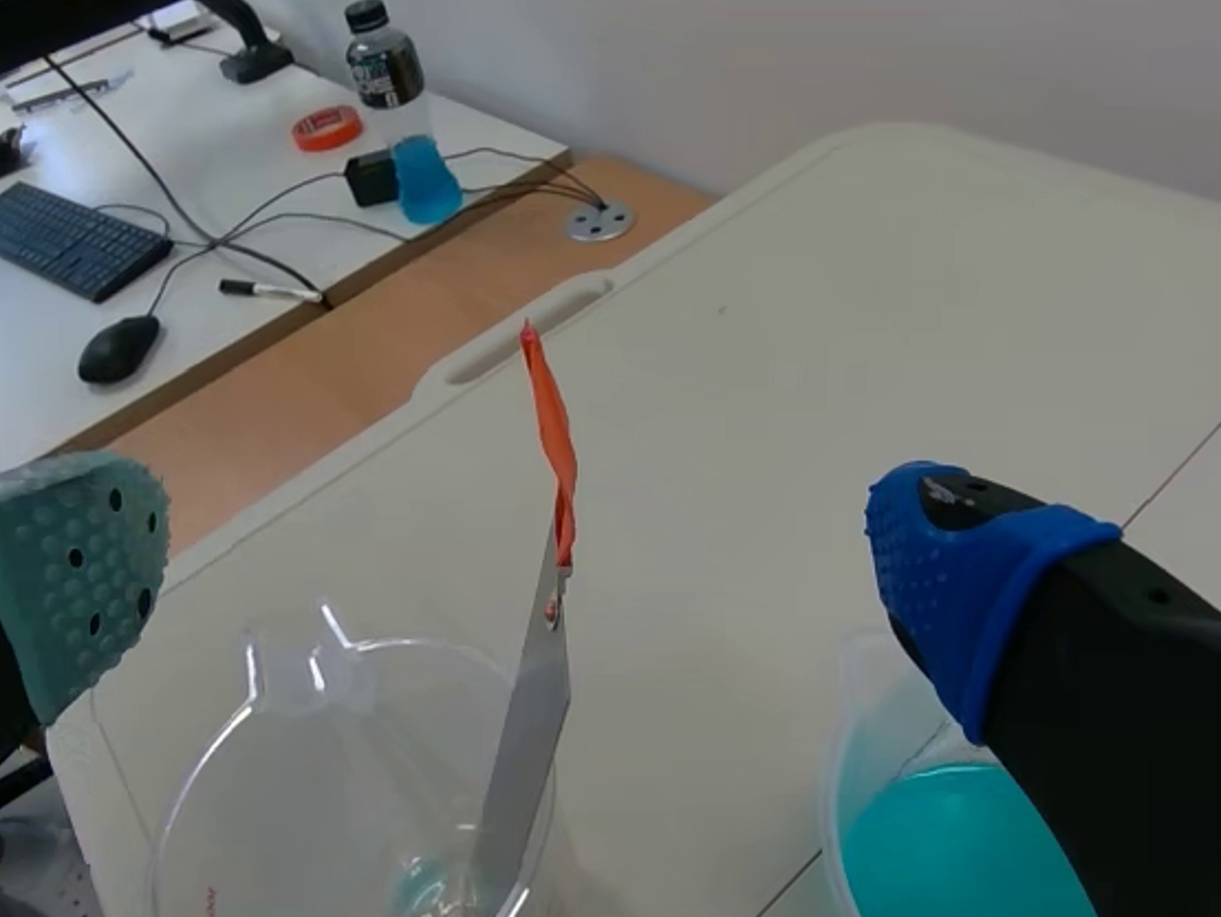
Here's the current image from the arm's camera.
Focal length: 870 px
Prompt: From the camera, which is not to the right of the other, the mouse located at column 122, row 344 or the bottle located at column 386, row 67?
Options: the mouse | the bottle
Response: the mouse

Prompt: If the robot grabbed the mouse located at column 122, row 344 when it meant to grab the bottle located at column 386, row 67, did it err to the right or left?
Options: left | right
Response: left

